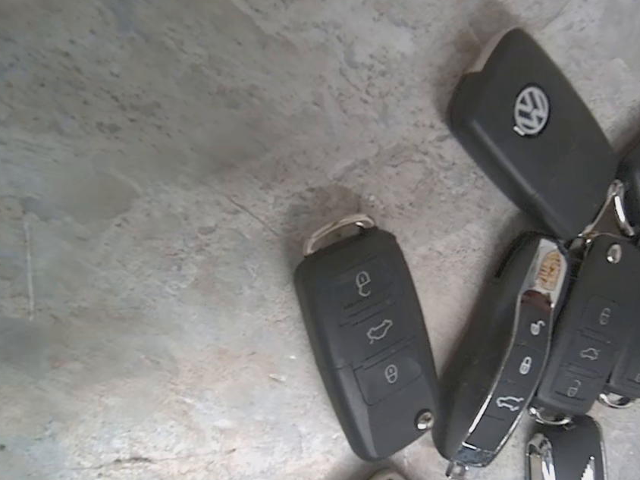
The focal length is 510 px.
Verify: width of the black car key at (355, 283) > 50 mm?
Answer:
no
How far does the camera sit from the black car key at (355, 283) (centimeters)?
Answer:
around 13.8 cm
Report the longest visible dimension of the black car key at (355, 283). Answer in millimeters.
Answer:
around 67 mm
